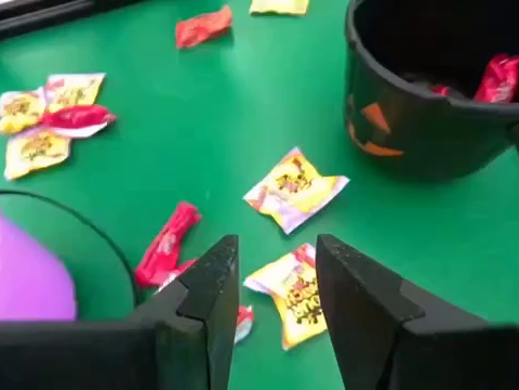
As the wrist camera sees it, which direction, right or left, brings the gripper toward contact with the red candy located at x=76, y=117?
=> left
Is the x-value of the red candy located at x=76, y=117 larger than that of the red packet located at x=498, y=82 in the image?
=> no
